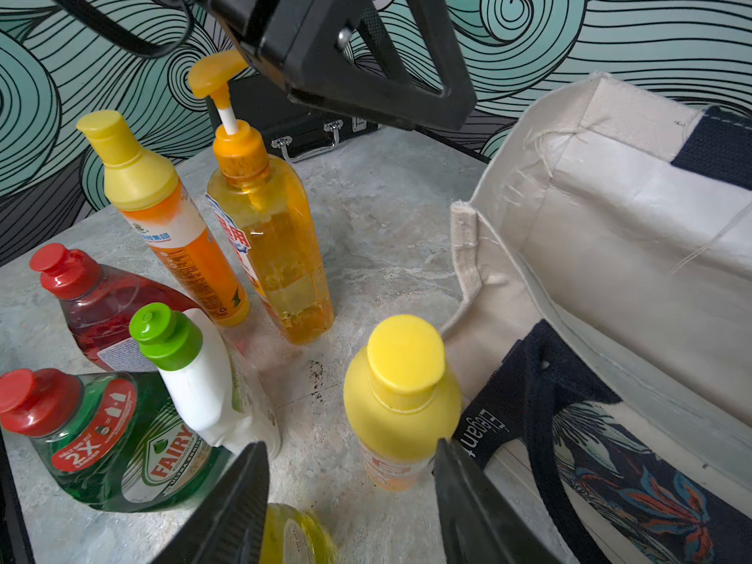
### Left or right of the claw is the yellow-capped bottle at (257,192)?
left

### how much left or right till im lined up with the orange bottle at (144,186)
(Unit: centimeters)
15.3 centimeters to the left

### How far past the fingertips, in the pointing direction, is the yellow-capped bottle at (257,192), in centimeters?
approximately 17.2 centimeters

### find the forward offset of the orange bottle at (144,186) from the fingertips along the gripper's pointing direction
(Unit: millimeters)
approximately 177 millimeters

